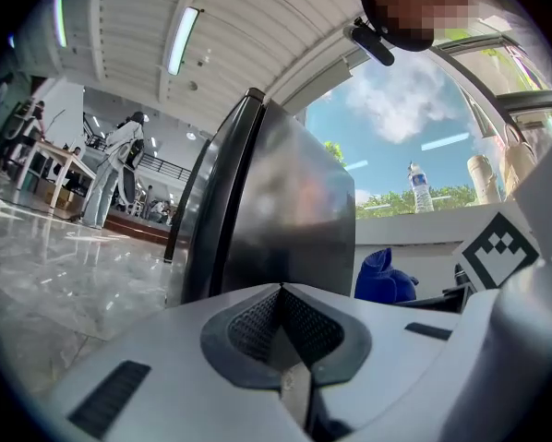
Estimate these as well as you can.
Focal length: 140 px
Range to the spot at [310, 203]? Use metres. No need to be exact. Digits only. 0.24
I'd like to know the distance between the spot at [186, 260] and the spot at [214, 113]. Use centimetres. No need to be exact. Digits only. 373
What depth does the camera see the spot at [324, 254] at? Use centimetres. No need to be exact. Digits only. 26
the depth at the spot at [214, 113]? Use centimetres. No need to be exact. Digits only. 256
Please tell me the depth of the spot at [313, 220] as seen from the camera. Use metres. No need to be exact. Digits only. 0.24
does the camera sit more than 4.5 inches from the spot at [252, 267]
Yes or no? Yes.
